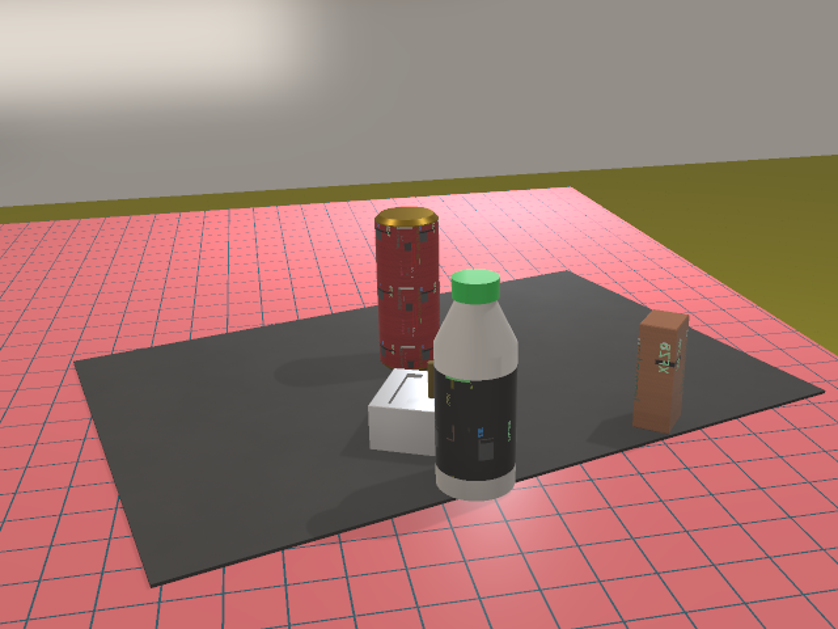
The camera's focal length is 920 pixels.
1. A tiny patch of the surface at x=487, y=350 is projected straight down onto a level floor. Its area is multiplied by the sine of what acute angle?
around 26°
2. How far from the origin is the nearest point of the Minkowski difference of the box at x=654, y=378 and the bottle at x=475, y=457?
around 11.3cm
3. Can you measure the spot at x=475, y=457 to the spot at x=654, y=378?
around 16.2cm
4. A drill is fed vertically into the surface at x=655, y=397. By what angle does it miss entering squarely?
around 90°
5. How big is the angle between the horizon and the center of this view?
around 21°
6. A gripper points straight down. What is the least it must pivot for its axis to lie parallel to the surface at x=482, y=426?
around 0°
